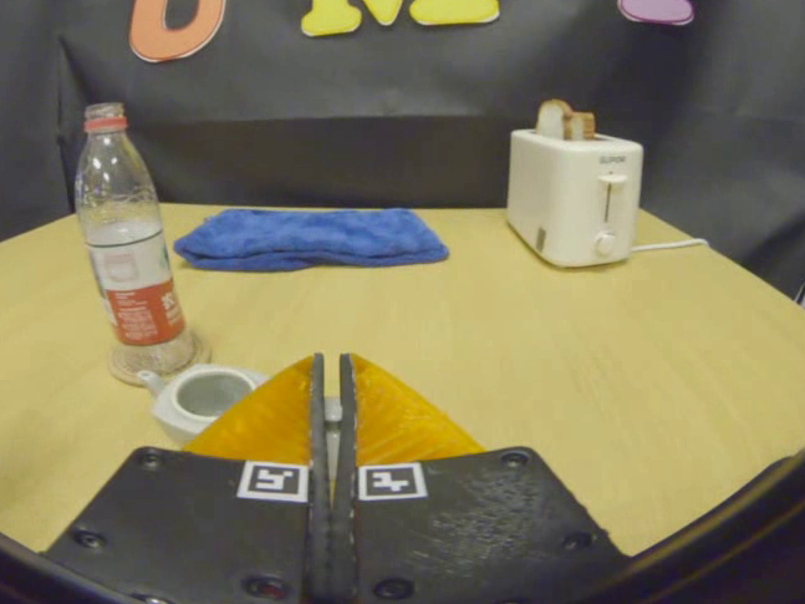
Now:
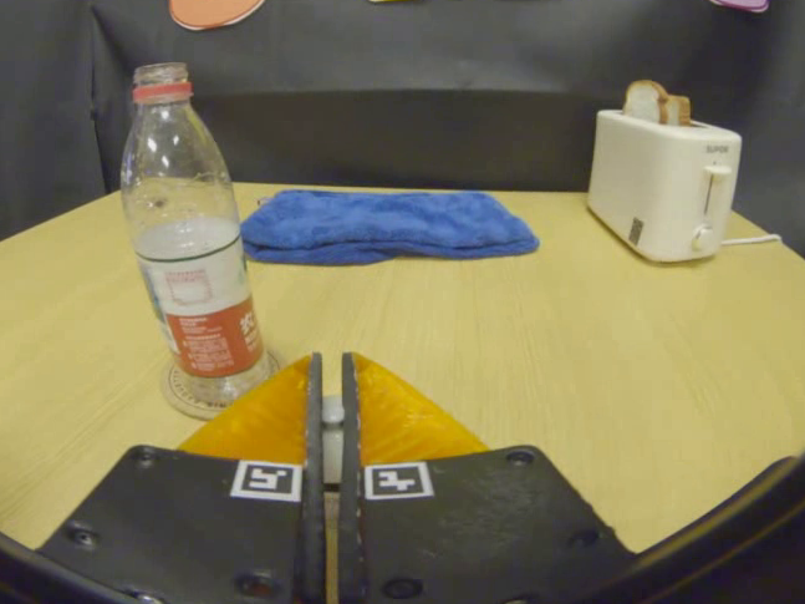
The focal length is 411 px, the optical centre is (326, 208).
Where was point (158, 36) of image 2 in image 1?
[119, 67]
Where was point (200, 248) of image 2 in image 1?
[133, 235]
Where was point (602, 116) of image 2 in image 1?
[515, 135]
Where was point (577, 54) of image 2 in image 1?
[496, 79]
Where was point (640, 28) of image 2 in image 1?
[558, 50]
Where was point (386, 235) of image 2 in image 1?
[307, 246]
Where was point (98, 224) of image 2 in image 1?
[60, 239]
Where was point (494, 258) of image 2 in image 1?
[405, 265]
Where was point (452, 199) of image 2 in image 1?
[375, 216]
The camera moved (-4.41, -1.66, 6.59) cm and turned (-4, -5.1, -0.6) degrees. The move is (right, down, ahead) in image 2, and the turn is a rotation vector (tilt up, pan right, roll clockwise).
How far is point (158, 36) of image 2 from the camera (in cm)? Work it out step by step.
Same point in image 1: (119, 67)
Lens distortion: too large to triangulate
Depth ≈ 69.8 cm
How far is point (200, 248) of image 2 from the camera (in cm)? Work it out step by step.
Same point in image 1: (133, 235)
Lens distortion: too large to triangulate
Depth ≈ 18.7 cm
